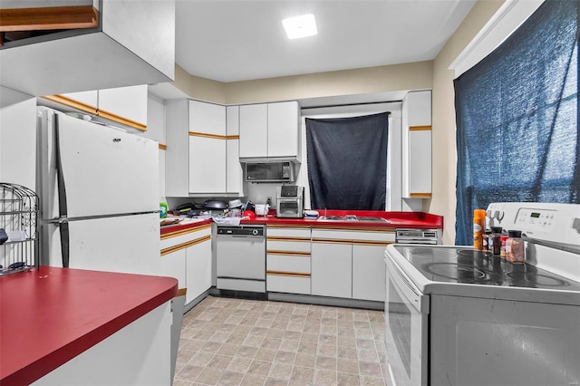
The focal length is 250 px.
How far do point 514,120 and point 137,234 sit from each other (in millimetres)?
2407

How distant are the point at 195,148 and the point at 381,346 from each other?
109 inches

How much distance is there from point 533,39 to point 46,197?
8.42ft

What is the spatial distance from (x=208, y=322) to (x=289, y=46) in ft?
8.96

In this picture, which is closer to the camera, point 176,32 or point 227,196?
point 176,32

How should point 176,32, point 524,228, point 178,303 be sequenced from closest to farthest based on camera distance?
1. point 178,303
2. point 524,228
3. point 176,32

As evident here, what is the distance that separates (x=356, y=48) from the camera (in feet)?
8.16

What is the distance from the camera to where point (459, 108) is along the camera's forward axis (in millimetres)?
2033

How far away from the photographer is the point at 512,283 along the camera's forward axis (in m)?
0.89

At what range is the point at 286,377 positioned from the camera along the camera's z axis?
1625 mm

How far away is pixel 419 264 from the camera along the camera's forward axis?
1139mm

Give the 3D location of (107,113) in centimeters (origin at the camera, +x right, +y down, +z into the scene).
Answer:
(-121, -53, 166)

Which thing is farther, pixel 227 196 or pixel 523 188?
pixel 227 196

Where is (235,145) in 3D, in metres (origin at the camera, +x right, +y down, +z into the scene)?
(-0.70, -0.61, 3.22)

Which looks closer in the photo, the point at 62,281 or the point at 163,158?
the point at 62,281

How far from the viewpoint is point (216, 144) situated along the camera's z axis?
3174mm

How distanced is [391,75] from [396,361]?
8.89 ft

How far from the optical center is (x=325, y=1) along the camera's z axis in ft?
6.21

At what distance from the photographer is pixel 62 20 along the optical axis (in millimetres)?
679

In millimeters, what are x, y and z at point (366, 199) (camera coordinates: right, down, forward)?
(956, 85, 3131)

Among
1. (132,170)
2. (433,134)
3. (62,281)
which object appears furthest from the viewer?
(433,134)

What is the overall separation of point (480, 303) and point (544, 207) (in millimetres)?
651

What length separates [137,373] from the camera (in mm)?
645
